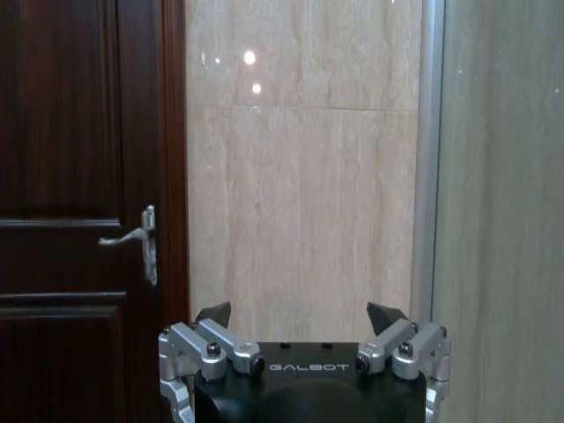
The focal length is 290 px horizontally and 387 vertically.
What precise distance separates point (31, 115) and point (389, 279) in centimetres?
91.2

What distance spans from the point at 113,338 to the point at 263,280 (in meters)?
0.431

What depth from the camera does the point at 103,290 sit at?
73.1 centimetres

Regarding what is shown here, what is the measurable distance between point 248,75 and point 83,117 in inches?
16.79

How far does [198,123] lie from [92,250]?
38.8 centimetres

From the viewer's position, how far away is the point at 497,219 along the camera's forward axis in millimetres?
604

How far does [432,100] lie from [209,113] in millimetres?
479

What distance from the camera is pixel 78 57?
0.680 m

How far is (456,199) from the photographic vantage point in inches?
24.25

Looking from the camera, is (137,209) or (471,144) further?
(137,209)

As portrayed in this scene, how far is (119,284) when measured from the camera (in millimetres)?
730

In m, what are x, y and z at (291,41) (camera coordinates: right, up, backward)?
(0.012, 0.283, -0.614)

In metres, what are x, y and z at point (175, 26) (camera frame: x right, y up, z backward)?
(-0.225, 0.291, -0.579)

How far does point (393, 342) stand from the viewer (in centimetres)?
14.1

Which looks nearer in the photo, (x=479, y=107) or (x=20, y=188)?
(x=479, y=107)

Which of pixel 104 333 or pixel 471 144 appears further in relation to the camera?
pixel 104 333

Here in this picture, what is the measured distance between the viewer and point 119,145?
701 millimetres

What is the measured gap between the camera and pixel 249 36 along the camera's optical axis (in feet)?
1.995

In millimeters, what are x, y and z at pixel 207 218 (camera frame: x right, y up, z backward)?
(-174, -3, -634)

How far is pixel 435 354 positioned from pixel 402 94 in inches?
22.62

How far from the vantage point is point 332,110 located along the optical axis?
629mm
